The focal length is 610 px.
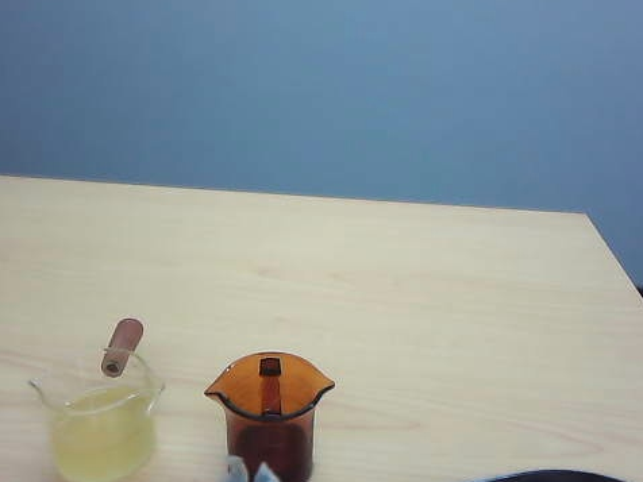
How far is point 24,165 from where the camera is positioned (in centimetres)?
188.4

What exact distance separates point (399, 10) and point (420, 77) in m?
0.19

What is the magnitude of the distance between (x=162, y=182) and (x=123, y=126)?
20.2 cm

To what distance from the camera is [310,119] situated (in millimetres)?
1802

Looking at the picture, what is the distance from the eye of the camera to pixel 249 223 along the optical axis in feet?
2.23

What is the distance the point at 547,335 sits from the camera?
0.51 metres

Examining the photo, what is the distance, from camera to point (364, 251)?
627mm

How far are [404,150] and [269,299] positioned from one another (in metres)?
1.37

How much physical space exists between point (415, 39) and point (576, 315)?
1309mm

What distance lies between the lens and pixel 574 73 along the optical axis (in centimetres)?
173.2

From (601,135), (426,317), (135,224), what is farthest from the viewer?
(601,135)

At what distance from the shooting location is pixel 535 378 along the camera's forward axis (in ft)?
1.50

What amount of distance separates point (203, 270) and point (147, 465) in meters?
0.24

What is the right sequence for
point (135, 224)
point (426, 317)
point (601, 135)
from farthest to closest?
1. point (601, 135)
2. point (135, 224)
3. point (426, 317)

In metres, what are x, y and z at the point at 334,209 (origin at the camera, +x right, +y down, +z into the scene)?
(0.015, -0.036, 0.720)

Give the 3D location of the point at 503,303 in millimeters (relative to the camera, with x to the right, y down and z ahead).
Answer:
(161, 55, 548)

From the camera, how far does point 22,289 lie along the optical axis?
540 mm

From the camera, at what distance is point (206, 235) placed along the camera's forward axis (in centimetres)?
64.7

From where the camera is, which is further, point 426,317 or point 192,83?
point 192,83

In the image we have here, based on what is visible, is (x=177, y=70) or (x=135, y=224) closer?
(x=135, y=224)

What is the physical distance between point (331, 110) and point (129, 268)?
1.29 metres

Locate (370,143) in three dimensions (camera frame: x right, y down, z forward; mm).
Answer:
(147, -290, 1836)

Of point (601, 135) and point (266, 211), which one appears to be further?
point (601, 135)
